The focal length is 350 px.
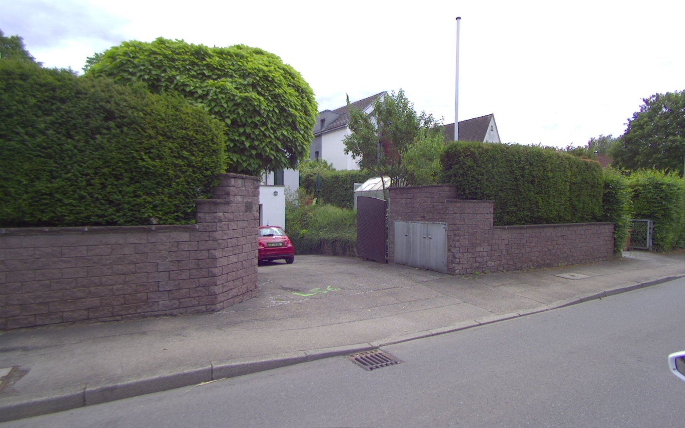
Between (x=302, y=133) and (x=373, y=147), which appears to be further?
(x=373, y=147)

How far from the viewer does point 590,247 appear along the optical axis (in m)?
11.4

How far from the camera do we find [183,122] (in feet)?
16.7

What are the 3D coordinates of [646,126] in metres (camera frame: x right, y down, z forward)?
(24.40, -7.02, 28.47)

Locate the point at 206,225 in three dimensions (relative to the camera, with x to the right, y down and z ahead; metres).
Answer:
(-1.99, 0.12, 5.02)

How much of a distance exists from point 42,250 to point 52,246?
11 cm

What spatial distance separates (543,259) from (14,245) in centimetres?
1129

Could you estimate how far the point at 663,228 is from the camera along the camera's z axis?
14989 mm

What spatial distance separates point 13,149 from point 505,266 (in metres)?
9.51

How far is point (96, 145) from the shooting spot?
4.55 metres

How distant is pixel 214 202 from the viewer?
5117 millimetres

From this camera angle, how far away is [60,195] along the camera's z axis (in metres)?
4.39

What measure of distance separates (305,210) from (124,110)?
14032 mm

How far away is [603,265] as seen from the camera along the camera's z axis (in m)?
9.84

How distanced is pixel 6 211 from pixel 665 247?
2130 cm

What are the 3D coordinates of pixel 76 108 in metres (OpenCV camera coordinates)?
(-3.36, -1.30, 4.39)

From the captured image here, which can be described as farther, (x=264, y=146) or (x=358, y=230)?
(x=358, y=230)

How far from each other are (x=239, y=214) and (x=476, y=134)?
20.6 feet

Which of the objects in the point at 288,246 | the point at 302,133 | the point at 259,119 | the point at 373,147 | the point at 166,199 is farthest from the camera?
the point at 373,147

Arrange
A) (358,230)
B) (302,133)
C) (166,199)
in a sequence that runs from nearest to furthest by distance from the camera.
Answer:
(166,199) → (302,133) → (358,230)

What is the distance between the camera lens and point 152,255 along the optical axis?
4.74 meters

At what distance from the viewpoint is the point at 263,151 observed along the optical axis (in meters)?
7.64

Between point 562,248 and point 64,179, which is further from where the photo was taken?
point 562,248
